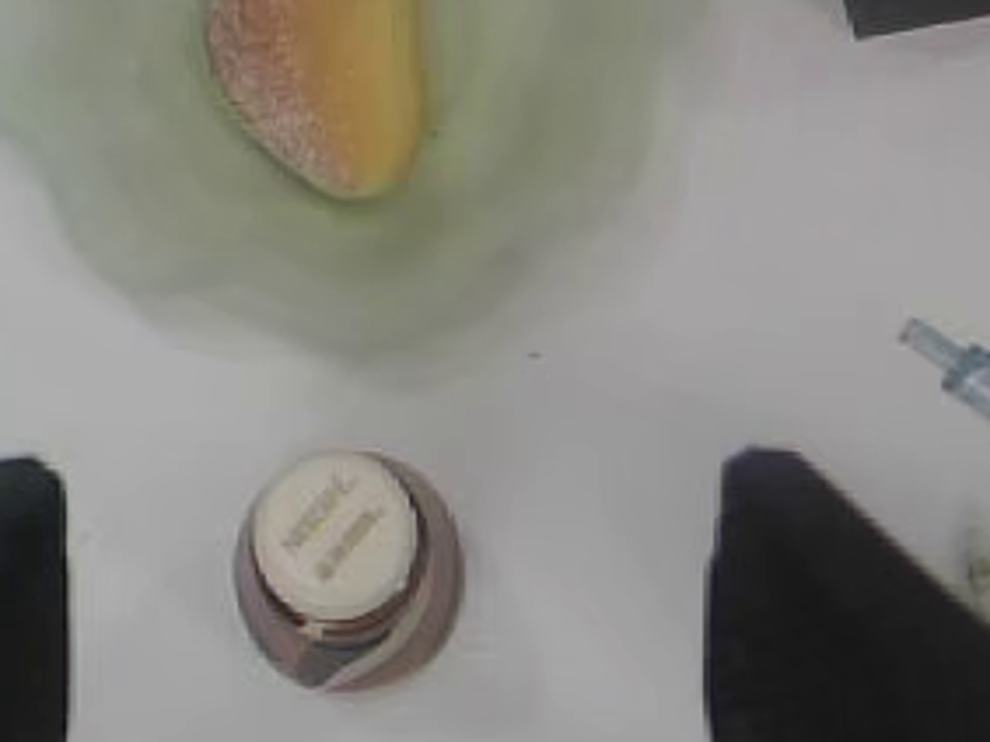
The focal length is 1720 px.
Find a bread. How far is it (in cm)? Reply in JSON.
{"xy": [309, 5], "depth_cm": 48.5}
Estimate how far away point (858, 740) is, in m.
0.089
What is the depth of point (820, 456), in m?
0.503
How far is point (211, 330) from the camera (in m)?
0.521
